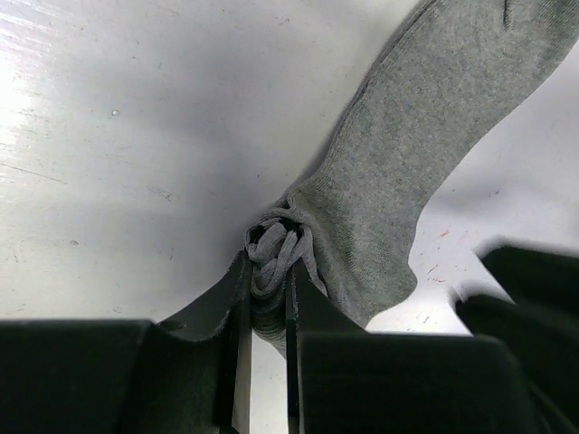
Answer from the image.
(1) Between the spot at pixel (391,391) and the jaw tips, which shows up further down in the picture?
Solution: In the picture, the spot at pixel (391,391) appears further down.
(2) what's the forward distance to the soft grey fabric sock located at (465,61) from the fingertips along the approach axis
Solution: Approximately 2.8 inches.
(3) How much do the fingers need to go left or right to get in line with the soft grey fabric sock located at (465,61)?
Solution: Probably 3.2 inches right.
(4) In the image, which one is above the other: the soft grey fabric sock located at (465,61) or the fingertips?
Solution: In the image, the soft grey fabric sock located at (465,61) is above the fingertips.
